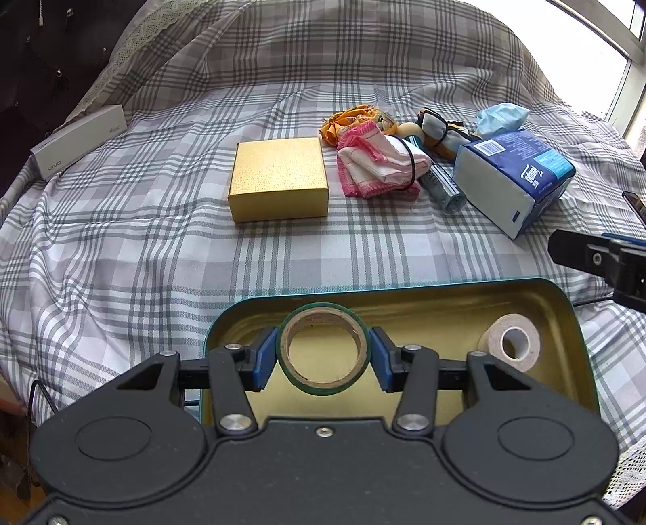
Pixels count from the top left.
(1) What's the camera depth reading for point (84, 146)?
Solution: 36.3 cm.
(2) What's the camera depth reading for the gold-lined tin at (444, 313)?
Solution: 23.4 cm.
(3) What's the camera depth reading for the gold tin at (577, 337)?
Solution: 19.7 cm.
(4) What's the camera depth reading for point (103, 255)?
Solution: 24.1 cm.
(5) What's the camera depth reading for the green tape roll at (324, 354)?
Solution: 21.0 cm.
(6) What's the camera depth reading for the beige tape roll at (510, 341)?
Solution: 20.8 cm.
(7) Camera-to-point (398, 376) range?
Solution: 9.7 cm.
